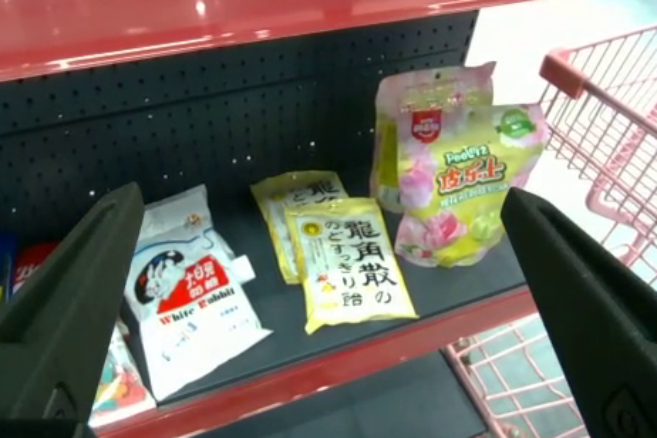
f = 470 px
Q1. Which way should the pink-green pouch slide to get farther from the centre of the photo, right or left?
A1. right

Q2. Should a person facing the camera turn right to look at the pink-green pouch?
A2. no

